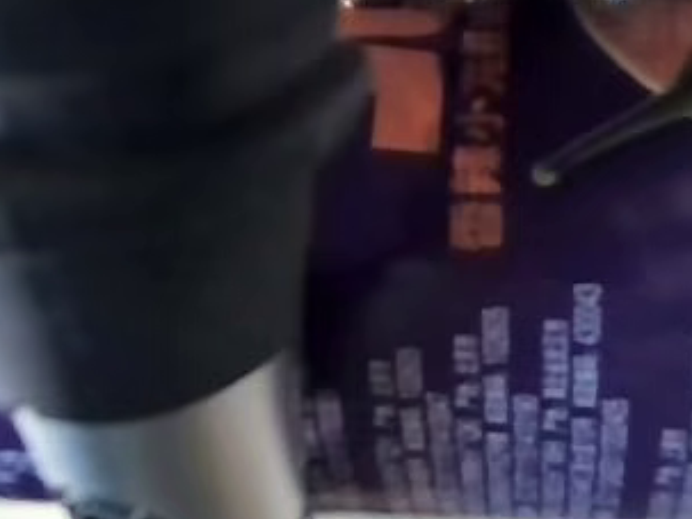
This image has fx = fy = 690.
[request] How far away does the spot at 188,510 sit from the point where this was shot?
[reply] approx. 70 millimeters
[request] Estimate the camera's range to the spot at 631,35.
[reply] approx. 77 millimeters
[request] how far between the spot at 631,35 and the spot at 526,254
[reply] approx. 29 millimeters
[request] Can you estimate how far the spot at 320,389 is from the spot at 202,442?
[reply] approx. 19 millimeters
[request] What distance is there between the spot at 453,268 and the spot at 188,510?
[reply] approx. 36 millimeters
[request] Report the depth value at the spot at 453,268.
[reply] approx. 75 millimeters
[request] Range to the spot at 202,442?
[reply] approx. 66 millimeters
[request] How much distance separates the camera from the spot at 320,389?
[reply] approx. 81 millimeters
